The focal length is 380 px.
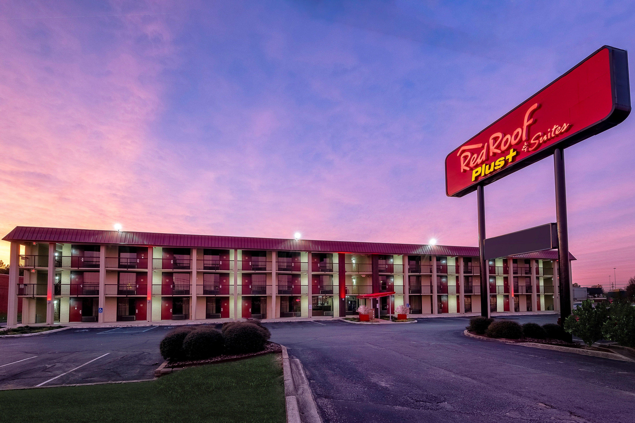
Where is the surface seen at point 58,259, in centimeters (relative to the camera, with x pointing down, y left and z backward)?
(462, 2473, -3656)

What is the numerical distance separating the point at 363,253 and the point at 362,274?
11.6 ft

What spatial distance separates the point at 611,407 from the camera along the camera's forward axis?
26.0 feet

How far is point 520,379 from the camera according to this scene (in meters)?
10.5

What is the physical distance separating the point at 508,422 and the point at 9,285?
41.0 meters

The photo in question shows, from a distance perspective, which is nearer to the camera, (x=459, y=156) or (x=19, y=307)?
(x=459, y=156)

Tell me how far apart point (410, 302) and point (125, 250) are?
33495 millimetres

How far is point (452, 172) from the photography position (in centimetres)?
2775

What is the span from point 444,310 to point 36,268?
4530 centimetres

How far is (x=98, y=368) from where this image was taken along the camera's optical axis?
13.4m

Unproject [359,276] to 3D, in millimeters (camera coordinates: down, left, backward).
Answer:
(8258, -5324, -48312)

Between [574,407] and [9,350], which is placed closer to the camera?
[574,407]

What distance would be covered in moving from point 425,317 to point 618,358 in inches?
1170

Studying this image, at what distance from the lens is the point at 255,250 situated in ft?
140

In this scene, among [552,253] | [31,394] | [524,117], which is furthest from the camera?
[552,253]

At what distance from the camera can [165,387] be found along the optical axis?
9.53 metres

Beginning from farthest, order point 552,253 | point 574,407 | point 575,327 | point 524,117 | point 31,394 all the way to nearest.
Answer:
point 552,253
point 524,117
point 575,327
point 31,394
point 574,407

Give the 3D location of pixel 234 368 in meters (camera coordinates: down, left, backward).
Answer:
(4.79, 2.54, -11.68)

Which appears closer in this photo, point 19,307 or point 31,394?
point 31,394

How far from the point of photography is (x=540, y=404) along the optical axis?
26.7ft

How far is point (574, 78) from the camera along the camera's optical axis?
17.8m

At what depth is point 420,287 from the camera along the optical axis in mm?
47844

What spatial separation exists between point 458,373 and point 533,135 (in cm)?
1429
